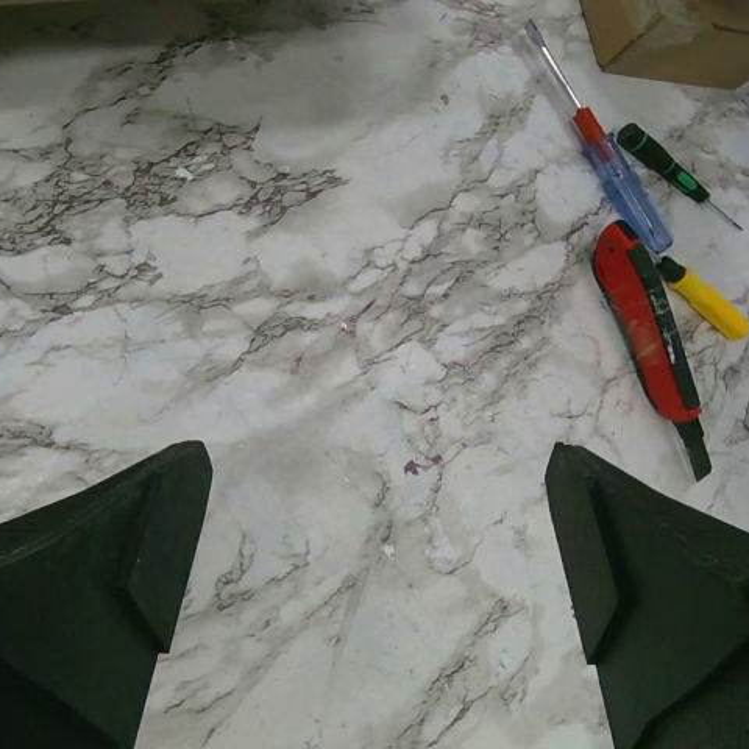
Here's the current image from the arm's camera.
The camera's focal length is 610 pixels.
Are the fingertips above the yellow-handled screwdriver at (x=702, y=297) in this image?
no
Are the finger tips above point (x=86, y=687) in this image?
yes
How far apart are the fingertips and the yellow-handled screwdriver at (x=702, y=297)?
40.4 cm
